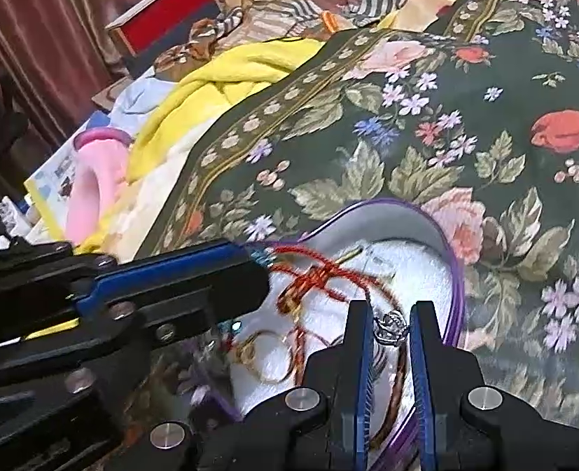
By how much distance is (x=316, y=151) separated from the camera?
224 millimetres

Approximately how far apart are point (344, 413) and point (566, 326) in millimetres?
102

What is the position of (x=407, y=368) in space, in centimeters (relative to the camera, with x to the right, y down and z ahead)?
(3.6, 4.3, 13.0)

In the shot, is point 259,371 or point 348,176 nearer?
point 259,371

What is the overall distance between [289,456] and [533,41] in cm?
38.9

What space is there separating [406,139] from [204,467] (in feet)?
0.597

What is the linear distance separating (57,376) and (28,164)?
1723 millimetres

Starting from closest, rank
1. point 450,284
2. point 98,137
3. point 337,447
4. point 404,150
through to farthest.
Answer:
point 337,447 → point 450,284 → point 404,150 → point 98,137

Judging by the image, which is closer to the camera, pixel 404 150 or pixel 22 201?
pixel 404 150

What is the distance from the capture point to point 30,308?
0.417 ft

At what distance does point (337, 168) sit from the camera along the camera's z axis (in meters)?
0.212

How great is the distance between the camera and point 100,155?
55.0 cm

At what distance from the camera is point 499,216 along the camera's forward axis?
15.8 centimetres

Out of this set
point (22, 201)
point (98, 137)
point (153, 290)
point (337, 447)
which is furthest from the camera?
point (22, 201)

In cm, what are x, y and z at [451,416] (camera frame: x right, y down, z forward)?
(2.8, 3.4, 7.1)

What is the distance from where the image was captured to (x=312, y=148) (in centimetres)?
22.6

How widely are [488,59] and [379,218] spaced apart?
13.6 centimetres

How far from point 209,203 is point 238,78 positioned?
208 millimetres

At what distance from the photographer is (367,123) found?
22.5 centimetres

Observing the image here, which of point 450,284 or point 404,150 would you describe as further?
point 404,150

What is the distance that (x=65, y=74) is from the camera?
1.375m

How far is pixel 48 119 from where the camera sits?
4.727 feet

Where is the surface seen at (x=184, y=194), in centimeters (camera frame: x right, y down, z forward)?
(-6.8, -2.5, 27.0)
